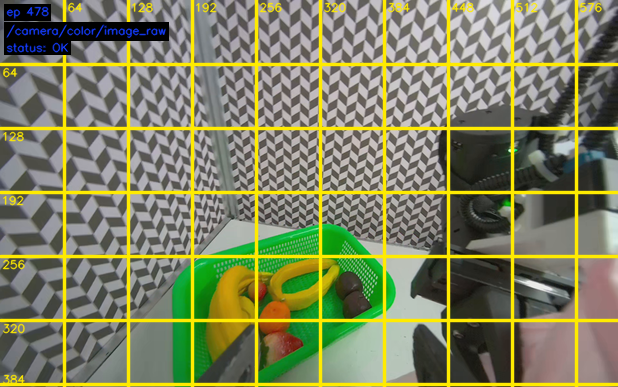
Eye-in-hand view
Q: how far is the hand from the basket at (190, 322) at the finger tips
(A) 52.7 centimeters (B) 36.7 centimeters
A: B
